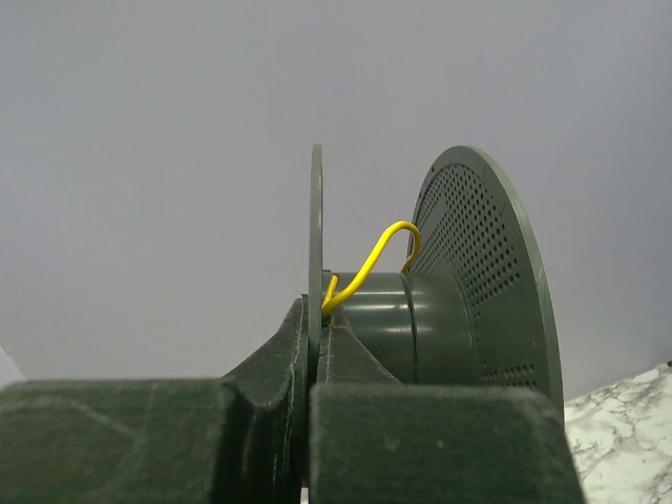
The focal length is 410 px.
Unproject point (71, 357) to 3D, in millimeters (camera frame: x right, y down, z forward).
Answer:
(-406, 153, 619)

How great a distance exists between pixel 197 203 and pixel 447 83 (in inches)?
15.64

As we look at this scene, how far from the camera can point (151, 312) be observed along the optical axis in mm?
622

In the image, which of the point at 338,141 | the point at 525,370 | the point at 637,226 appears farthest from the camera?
the point at 637,226

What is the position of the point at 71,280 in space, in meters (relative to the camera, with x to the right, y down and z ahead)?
(-0.378, 0.034, 0.577)

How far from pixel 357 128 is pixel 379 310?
0.46m

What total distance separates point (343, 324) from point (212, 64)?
19.89 inches

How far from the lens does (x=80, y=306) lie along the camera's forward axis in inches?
23.35

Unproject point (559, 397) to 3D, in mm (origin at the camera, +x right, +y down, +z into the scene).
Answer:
(62, 39, 114)

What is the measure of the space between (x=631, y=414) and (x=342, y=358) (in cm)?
100.8

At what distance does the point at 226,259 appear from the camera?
2.026ft

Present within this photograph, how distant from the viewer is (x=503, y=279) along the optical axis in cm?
13.9

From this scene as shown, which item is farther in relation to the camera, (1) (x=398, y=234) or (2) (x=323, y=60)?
(1) (x=398, y=234)

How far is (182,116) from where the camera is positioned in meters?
0.53

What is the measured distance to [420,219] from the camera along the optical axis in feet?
0.74

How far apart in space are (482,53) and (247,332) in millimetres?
555

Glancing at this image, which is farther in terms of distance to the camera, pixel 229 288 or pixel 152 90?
pixel 229 288

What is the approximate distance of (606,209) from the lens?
2.446 feet

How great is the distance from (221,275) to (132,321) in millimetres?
151

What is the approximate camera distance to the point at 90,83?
496 mm

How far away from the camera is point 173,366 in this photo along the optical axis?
26.15 inches

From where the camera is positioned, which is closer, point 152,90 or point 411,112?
point 152,90

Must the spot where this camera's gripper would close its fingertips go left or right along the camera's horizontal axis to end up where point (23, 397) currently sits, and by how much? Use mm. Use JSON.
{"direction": "left", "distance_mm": 20}

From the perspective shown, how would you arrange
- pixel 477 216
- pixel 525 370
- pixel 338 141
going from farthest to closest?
pixel 338 141, pixel 477 216, pixel 525 370

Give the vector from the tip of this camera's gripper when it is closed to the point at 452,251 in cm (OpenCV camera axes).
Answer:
(5.7, -2.1, 3.4)

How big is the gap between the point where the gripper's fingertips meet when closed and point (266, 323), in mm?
544

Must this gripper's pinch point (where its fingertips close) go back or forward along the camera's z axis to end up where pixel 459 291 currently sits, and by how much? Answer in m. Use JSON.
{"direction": "forward", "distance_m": 0.027}
